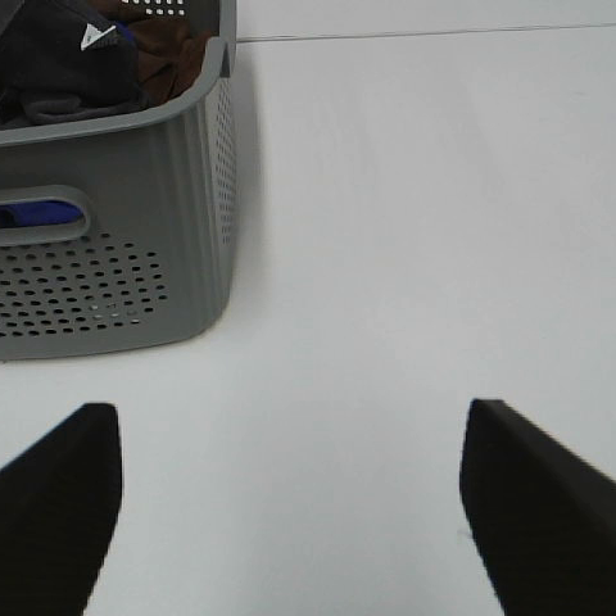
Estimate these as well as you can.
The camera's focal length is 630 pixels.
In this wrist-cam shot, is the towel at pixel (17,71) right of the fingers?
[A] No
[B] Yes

[A] No

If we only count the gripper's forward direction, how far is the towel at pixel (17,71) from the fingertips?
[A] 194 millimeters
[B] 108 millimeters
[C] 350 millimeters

[C] 350 millimeters

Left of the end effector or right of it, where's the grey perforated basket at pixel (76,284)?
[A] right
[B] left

[B] left

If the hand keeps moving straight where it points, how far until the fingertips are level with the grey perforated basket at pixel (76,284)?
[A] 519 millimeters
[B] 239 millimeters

[B] 239 millimeters

